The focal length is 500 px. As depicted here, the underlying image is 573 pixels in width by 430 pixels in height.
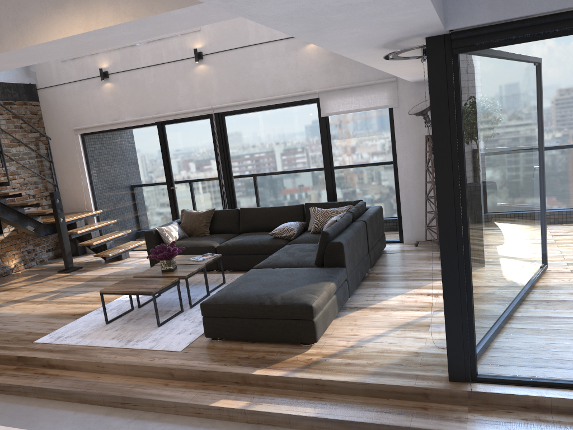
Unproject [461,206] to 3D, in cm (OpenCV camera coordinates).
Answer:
(101, -9, 286)

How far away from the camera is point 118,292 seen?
4.73 m

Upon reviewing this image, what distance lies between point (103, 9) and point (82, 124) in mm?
6376

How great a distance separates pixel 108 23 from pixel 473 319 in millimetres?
2562

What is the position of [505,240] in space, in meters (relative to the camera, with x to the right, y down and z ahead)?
(1.25, 0.10, 2.83)

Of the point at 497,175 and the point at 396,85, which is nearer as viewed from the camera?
the point at 497,175

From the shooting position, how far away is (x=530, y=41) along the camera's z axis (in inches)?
98.3

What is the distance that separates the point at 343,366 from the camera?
3.44m

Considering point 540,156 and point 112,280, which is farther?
point 112,280

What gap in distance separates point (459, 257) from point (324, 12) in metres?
1.69

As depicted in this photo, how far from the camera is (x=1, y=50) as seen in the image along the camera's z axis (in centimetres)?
261

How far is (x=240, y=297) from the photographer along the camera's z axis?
405 cm

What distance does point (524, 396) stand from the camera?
9.33ft

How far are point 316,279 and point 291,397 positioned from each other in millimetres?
1188

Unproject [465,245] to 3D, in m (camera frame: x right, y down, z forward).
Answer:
(1.05, 0.13, 2.90)

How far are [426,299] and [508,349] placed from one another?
1.58 meters

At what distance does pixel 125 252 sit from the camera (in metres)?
7.83

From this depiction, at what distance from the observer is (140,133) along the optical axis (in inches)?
310

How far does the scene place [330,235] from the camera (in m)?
4.71

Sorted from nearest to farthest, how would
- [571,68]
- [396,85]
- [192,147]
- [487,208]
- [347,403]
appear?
[571,68] → [487,208] → [347,403] → [396,85] → [192,147]

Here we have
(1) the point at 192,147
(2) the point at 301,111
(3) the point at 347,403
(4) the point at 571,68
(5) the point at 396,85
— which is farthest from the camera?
(1) the point at 192,147

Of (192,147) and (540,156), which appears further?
(192,147)

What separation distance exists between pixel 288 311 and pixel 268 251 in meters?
2.24
